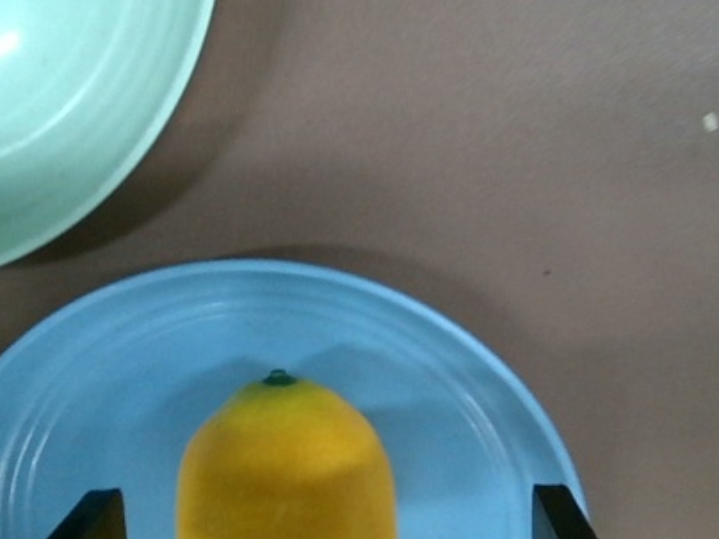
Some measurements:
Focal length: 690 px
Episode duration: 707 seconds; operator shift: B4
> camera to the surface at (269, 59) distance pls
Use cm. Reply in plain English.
The depth of the surface at (269, 59) is 20.1 cm.
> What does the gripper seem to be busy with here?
It seems to be picking up or setting down a yellow lemon-like fruit.
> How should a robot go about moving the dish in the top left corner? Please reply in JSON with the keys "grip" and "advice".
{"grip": "by the rim", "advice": "hold it firmly but gently and keep it level"}
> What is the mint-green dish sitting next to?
It is next to a blue plate.
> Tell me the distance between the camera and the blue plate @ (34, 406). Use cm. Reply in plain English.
The depth at the blue plate @ (34, 406) is 21.1 cm.
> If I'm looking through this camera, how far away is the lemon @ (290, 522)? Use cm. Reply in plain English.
Looking through the camera, the lemon @ (290, 522) is about 16.8 cm away.
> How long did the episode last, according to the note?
707 seconds
